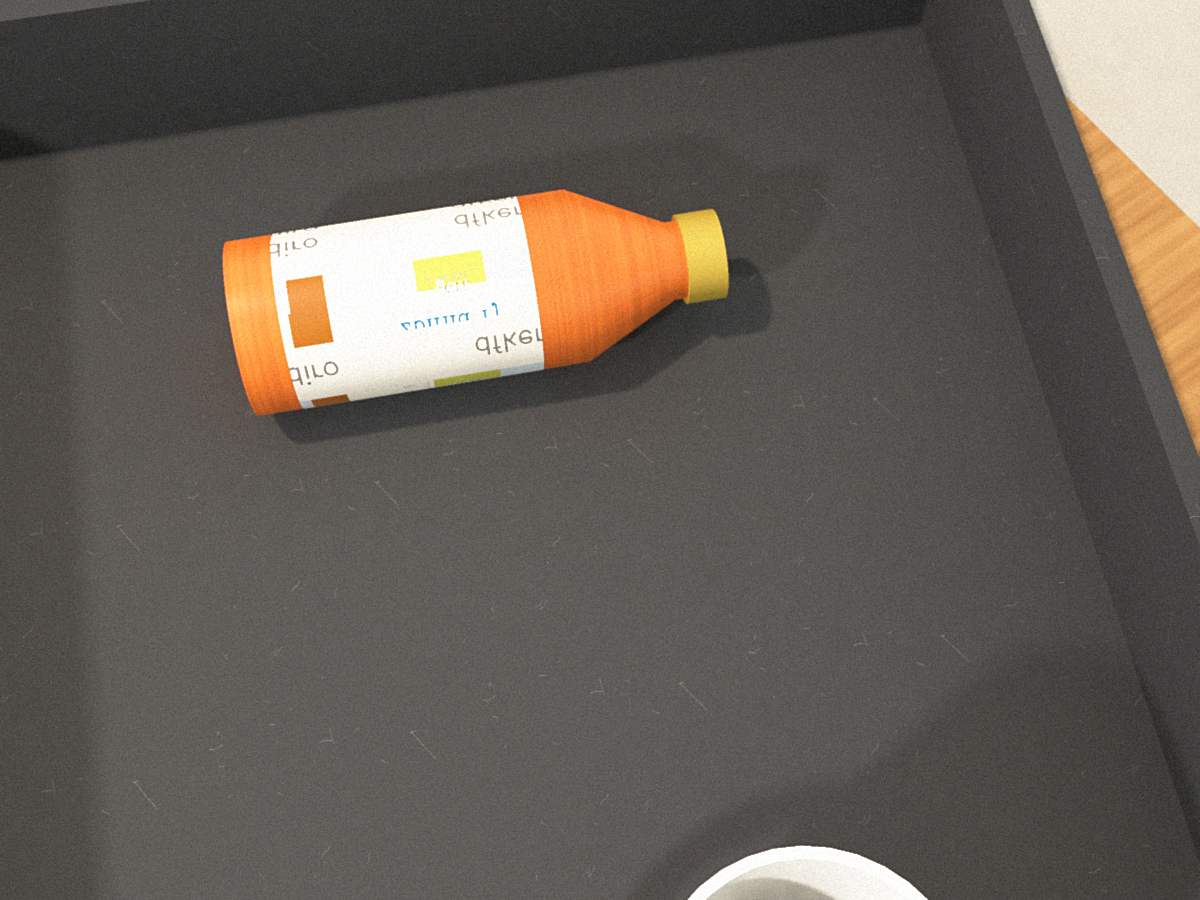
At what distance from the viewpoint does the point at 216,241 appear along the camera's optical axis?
0.559 metres

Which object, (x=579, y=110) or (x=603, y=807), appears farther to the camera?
(x=579, y=110)

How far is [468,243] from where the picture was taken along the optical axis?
49.2 cm

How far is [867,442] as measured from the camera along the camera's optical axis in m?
0.528

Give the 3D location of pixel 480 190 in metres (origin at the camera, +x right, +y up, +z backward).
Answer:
(-0.043, 0.094, -0.568)

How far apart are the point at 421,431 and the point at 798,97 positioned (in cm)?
19.3

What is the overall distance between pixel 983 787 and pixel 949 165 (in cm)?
22.8

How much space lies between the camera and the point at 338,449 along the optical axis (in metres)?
0.526

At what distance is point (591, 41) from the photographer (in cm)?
57.3

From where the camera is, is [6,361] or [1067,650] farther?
[6,361]

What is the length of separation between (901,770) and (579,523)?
0.423 feet

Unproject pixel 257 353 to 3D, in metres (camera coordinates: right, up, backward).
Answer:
(-0.106, 0.030, -0.486)

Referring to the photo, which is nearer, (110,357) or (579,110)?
(110,357)

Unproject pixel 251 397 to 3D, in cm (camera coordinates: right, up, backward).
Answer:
(-11.0, 1.7, -49.6)

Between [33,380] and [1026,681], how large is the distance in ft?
1.134

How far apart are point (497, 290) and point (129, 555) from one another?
149 mm

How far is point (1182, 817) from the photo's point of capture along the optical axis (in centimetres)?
47.8

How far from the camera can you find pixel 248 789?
1.576 feet

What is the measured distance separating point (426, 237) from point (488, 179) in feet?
0.275

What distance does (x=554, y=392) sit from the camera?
0.535 meters

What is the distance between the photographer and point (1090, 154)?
1.901 ft

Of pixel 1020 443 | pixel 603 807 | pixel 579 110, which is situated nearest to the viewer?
pixel 603 807

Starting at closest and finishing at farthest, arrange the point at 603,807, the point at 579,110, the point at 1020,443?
the point at 603,807, the point at 1020,443, the point at 579,110
